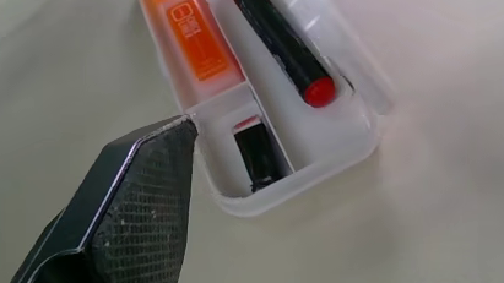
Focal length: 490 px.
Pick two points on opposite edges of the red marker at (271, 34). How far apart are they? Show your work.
Physical span ~ 1.7 cm
Opposite edges: (263, 41), (288, 23)
Span in the image = sqrt((288 - 263)**2 + (41 - 23)**2) = 31 px
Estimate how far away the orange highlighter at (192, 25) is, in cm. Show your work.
Physical span ~ 2.6 cm
Opposite edges: (170, 36), (212, 16)
Span in the image = sqrt((212 - 170)**2 + (36 - 16)**2) = 47 px
Distance = focal length * physical span / span in the image = 490 * 2.6 / 47 = 27.1 cm
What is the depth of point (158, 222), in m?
0.079
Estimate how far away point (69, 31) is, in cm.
31.2
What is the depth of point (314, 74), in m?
0.241
